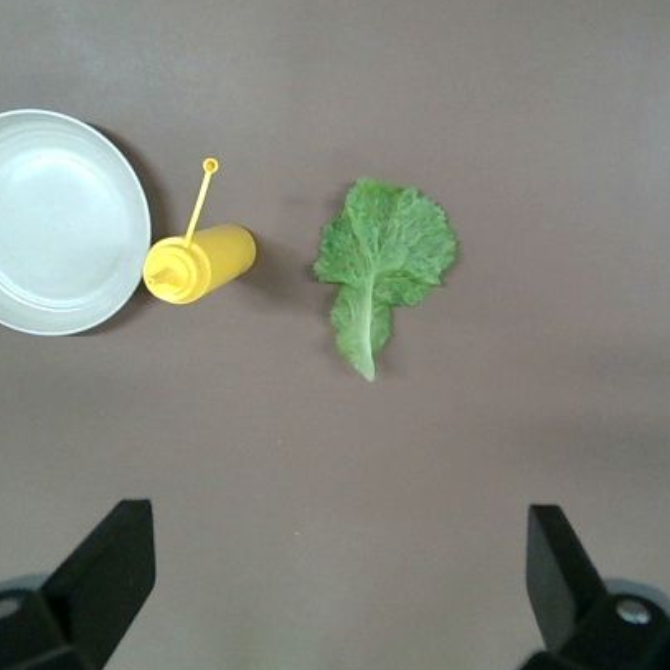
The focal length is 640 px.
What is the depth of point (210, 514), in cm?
63.0
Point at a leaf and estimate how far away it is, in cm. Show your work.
Location: (390, 246)
Edges: (333, 324), (423, 196)
Size in pixels = sqrt((423 - 333)^2 + (324 - 196)^2) = 156 px
Real size ≈ 13.9 cm
Depth = focal length * real size / size in pixels = 640 * 13.9 / 156 = 57.0 cm
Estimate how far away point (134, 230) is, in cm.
57.5
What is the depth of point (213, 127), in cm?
56.6
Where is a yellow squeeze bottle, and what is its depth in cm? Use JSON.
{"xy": [188, 266], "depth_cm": 43.4}
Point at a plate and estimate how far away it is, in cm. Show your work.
Location: (38, 202)
Edges: (39, 111), (39, 334)
Size in pixels = 334 - 111 = 223 px
Real size ≈ 19.8 cm
Depth = focal length * real size / size in pixels = 640 * 19.8 / 223 = 56.8 cm
